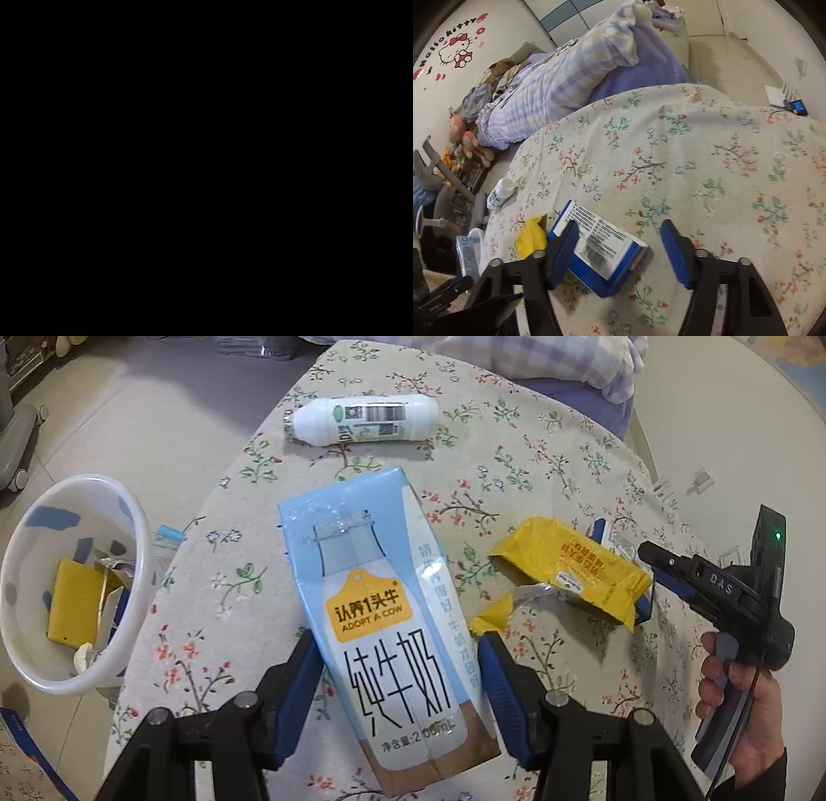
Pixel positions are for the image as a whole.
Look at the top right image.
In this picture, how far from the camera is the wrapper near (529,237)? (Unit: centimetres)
about 16.6 cm
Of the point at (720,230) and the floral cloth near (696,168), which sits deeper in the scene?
the floral cloth near (696,168)
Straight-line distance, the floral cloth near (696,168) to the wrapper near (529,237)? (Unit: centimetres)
about 20.7 cm
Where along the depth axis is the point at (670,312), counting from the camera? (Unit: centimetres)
about 9.5 cm
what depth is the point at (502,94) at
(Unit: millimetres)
about 978 mm
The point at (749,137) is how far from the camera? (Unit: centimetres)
about 13.4 cm
